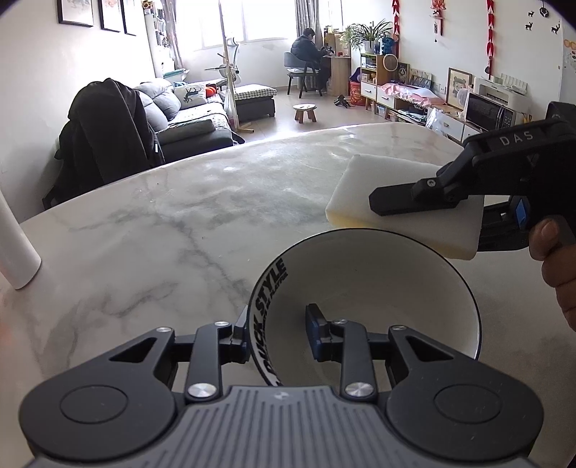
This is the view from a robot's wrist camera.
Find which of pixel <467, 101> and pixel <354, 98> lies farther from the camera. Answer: pixel <354, 98>
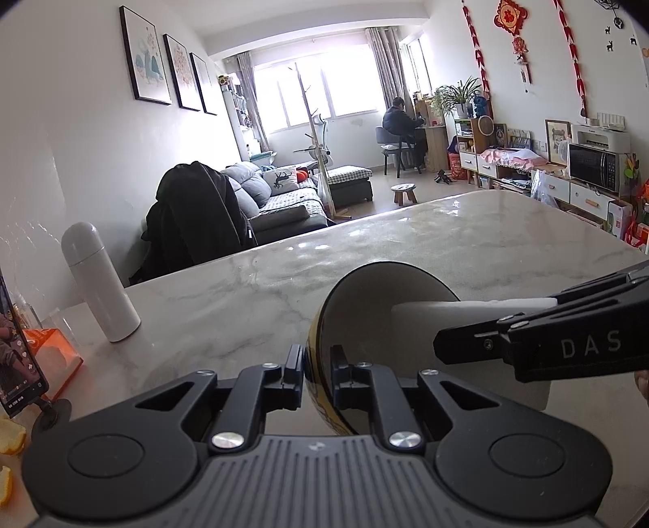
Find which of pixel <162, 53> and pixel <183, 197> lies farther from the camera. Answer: pixel <162, 53>
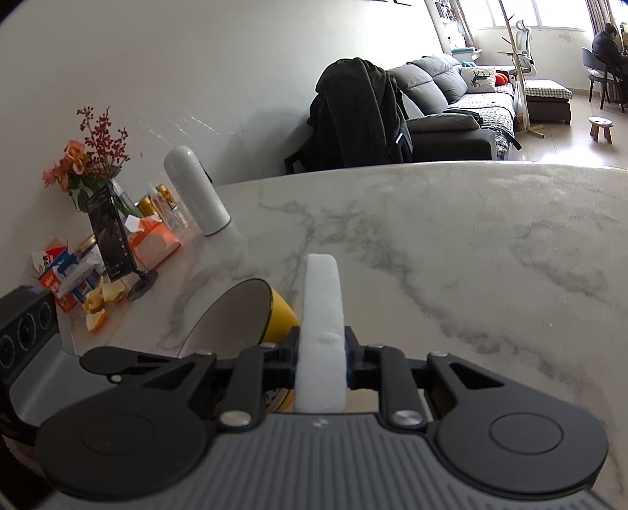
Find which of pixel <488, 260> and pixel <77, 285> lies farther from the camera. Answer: pixel <77, 285>
